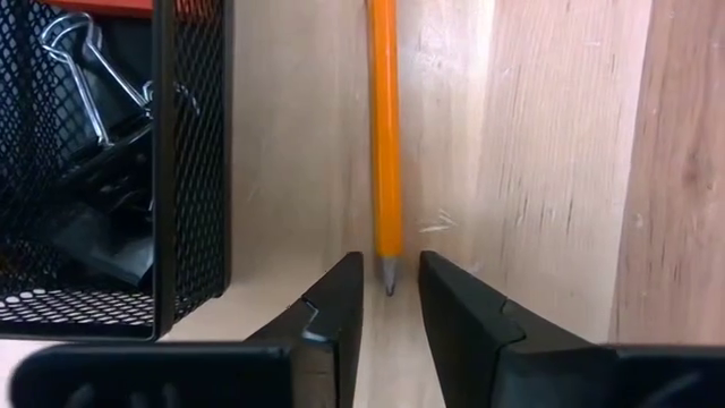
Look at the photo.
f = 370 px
**State the lateral offset of the orange pencil at column 386, row 128 with respect to the gripper tips.**
Roughly 4 mm left for the orange pencil at column 386, row 128.

**Seen from my wrist camera, is the orange pencil at column 386, row 128 above or below my line, and how far?**
It's 41 mm up.

**Find the distance between the orange pencil at column 386, row 128 and the camera.**
Close to 100 mm.

